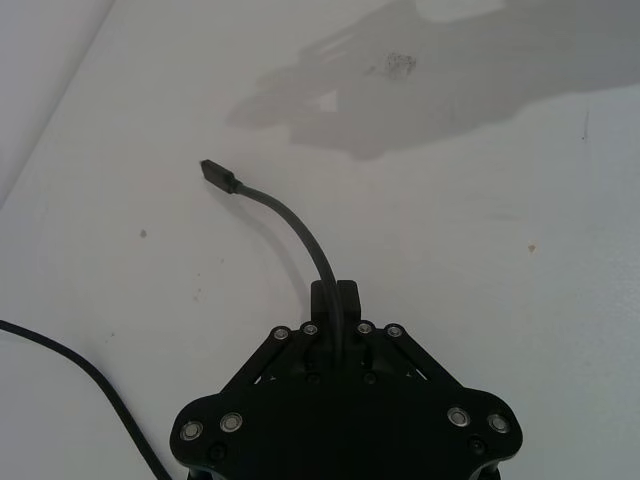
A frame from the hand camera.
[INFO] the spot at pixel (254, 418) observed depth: 9.9 centimetres
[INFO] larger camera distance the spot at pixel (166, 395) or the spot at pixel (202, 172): the spot at pixel (202, 172)
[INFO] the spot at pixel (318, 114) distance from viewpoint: 22.1 centimetres
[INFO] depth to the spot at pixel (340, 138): 21.0 centimetres
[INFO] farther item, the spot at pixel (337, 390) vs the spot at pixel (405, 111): the spot at pixel (405, 111)
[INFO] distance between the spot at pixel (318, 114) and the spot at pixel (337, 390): 16.0 centimetres
